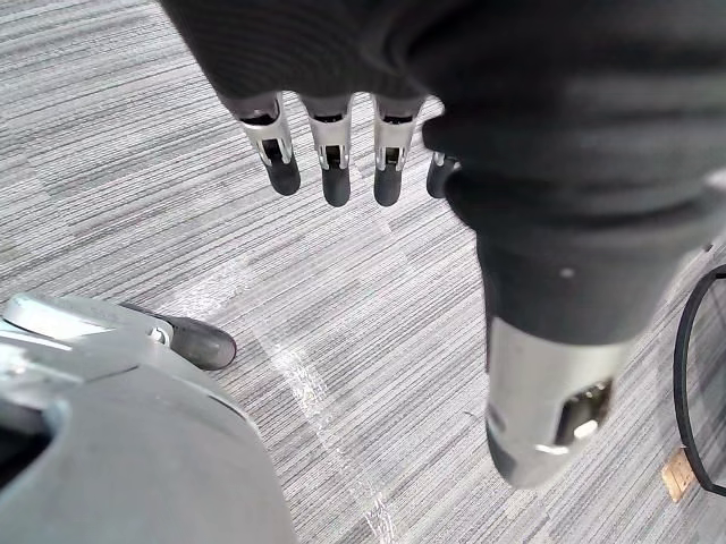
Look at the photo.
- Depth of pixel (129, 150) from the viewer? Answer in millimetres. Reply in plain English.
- Depth: 523 mm.
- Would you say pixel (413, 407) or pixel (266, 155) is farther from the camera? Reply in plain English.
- Pixel (413, 407) lies farther out.
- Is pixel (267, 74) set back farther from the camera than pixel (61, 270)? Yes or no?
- No
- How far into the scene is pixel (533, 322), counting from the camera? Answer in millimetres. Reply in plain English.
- The camera is 69 mm from pixel (533, 322).
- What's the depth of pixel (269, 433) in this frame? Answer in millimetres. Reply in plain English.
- 547 mm from the camera.
